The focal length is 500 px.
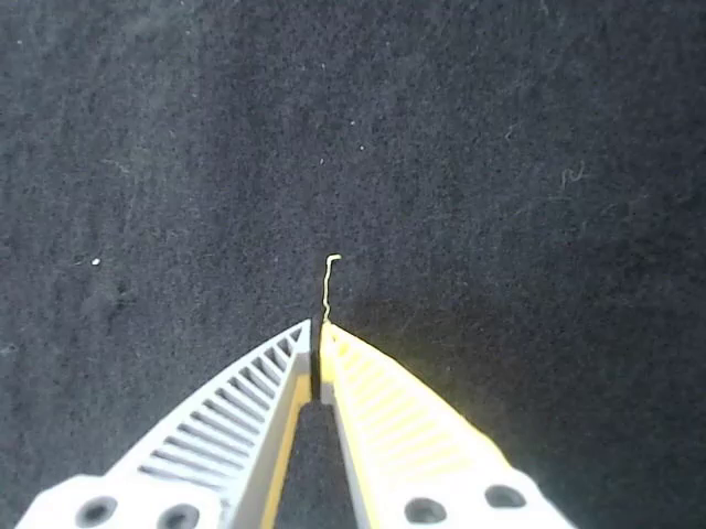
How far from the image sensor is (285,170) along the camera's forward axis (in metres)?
0.142

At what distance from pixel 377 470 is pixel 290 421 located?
0.093 feet

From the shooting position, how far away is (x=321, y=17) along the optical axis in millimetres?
143

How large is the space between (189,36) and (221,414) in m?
0.113

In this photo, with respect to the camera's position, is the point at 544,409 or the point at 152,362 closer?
the point at 544,409

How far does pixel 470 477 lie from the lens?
0.077 metres

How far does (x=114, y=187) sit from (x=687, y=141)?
15.7 centimetres

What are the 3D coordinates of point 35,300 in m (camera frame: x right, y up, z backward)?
(-0.096, -0.013, -0.158)

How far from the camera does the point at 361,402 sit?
0.099 meters

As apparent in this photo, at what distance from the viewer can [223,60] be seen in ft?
0.487

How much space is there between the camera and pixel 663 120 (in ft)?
0.401

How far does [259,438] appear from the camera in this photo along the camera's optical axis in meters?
0.089

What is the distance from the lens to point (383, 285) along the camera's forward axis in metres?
0.134

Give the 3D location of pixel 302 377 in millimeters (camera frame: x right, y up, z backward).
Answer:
(-8, -27, -112)

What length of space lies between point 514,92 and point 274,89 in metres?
0.066

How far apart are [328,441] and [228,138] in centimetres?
9.0

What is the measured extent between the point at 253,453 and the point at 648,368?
95 mm

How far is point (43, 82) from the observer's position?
0.533 feet

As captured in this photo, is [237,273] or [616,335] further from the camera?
[237,273]

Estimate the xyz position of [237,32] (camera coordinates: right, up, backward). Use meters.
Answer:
(-0.030, 0.066, -0.148)
